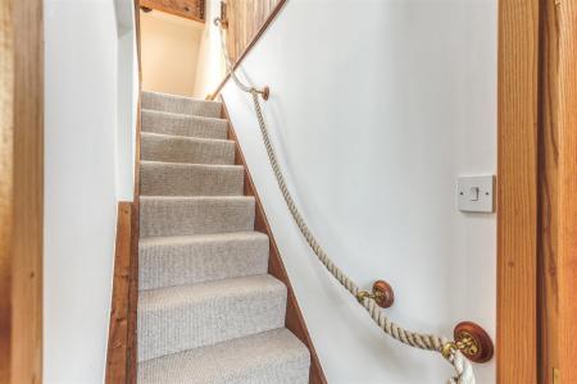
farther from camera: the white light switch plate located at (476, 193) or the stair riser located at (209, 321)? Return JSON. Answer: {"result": "stair riser"}
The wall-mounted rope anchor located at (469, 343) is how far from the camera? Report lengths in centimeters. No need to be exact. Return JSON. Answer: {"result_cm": 81}
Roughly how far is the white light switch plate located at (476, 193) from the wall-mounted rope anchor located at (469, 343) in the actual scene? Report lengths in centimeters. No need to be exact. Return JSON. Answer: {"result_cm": 34}
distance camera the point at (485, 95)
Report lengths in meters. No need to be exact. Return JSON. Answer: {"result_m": 0.81}
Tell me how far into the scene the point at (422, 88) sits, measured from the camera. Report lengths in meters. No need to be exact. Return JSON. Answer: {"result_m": 0.96}
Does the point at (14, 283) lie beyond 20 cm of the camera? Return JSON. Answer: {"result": true}
